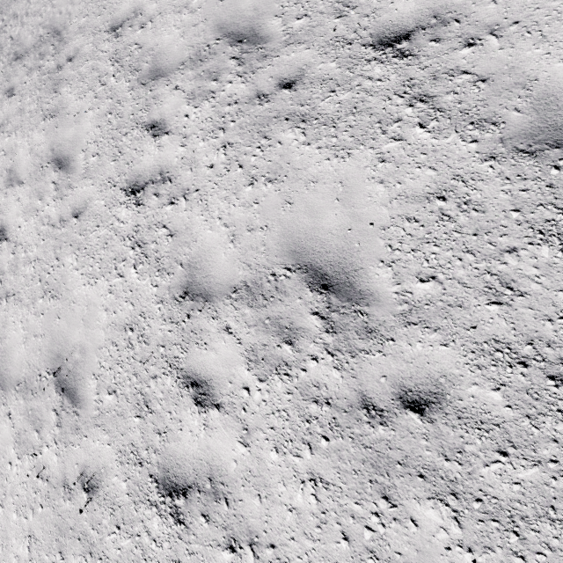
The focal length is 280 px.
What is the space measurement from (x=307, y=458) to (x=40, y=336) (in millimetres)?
4643

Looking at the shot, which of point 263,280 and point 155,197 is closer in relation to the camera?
point 263,280

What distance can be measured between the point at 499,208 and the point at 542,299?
0.90 meters

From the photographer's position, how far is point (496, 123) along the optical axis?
2852 mm

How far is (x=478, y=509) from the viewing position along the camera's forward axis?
7.29ft

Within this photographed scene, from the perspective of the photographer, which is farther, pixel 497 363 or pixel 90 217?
pixel 90 217

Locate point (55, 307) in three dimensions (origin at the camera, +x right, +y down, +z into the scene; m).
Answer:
(-3.69, 0.42, 4.61)

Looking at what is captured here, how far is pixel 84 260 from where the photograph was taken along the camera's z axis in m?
4.59

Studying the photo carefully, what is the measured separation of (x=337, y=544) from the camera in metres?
2.47

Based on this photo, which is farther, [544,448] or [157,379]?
[157,379]

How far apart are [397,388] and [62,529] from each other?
4.56 m

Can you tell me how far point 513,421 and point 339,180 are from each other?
2781 millimetres

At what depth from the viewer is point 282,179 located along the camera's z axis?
353 cm

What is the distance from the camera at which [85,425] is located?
3.83 metres

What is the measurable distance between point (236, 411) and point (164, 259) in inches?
88.2

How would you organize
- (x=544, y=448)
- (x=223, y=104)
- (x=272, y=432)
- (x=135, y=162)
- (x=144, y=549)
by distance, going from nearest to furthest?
(x=544, y=448) < (x=272, y=432) < (x=144, y=549) < (x=223, y=104) < (x=135, y=162)

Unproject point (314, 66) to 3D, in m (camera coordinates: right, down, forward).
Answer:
(0.44, -2.90, 3.79)

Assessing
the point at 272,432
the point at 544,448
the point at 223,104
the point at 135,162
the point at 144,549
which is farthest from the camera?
the point at 135,162

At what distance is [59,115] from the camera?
5941 mm

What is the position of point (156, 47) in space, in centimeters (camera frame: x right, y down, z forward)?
(-230, -429, 517)

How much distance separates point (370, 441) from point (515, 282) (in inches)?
75.4

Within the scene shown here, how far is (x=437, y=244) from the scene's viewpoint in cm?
277

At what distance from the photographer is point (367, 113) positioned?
336 cm
